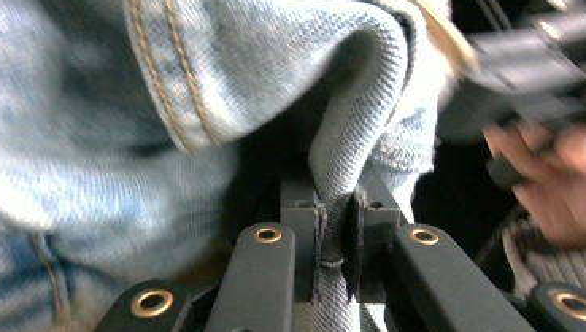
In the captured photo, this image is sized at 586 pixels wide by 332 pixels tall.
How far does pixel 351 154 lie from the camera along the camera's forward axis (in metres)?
0.079

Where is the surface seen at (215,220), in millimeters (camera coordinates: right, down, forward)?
(-23, 16, 100)

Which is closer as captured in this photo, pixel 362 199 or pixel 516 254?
pixel 362 199

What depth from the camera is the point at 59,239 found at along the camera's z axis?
7.5 cm

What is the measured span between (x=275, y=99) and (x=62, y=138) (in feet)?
0.159

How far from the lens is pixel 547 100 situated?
104 millimetres

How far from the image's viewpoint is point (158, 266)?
0.090 metres

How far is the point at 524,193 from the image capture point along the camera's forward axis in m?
0.204

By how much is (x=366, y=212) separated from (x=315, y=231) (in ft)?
0.040

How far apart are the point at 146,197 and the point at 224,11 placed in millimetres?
49

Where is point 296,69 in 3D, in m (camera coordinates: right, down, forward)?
(0.001, -0.019, 0.069)

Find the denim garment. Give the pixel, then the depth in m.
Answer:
[116,129], 0.081 m

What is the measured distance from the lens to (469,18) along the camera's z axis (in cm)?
97.5

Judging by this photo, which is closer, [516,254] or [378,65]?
[378,65]

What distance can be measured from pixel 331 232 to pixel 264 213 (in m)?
0.017

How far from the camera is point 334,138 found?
80 mm

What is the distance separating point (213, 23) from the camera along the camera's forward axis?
6.5 cm
